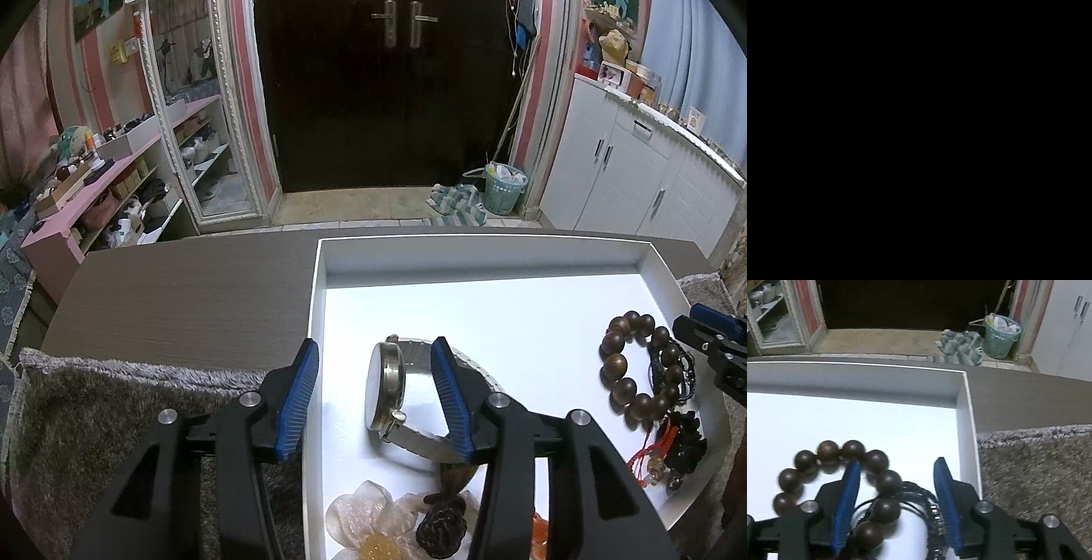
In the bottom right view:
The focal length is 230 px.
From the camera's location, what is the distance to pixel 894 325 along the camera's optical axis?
167.7 cm

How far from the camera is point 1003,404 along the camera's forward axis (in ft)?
0.764

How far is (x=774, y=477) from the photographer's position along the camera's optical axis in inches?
6.27

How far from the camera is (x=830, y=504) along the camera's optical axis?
0.264ft

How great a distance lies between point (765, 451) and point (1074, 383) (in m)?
0.379

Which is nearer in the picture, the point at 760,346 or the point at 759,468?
the point at 759,468

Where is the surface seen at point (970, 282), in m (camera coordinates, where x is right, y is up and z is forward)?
(0.379, 0.942, 1.374)

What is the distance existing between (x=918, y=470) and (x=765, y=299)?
6.671 feet

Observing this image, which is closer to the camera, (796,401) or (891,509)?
(891,509)

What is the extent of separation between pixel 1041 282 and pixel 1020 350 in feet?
1.663

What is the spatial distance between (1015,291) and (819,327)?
1487mm

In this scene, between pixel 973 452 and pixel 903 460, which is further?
pixel 903 460

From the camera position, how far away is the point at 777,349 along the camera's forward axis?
56.32 inches

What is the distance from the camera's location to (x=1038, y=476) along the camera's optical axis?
0.593 feet

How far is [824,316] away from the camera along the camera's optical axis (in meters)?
1.595

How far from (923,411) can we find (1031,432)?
0.107m

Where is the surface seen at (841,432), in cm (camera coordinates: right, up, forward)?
(-6.7, -1.1, 19.2)

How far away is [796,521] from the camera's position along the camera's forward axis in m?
0.066

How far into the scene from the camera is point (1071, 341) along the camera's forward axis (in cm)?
97.6

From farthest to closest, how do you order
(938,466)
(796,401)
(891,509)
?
(796,401) → (891,509) → (938,466)

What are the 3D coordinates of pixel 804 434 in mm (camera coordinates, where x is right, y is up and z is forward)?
(-101, -14, 187)

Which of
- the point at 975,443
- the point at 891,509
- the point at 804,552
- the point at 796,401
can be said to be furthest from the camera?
the point at 796,401

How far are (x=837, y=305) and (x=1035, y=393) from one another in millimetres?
1706
